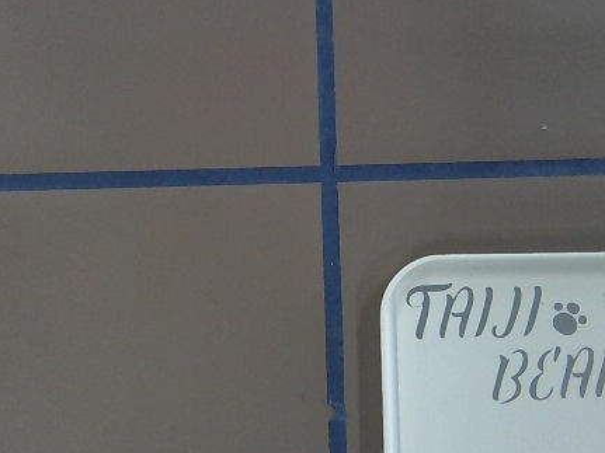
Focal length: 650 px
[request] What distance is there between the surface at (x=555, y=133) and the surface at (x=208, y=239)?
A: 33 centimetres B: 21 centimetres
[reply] B
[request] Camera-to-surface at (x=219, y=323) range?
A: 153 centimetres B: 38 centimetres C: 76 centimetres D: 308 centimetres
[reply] B
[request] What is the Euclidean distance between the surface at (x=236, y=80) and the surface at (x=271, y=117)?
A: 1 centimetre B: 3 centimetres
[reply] B
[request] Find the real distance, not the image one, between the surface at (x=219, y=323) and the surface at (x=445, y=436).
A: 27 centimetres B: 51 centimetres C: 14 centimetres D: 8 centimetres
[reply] C
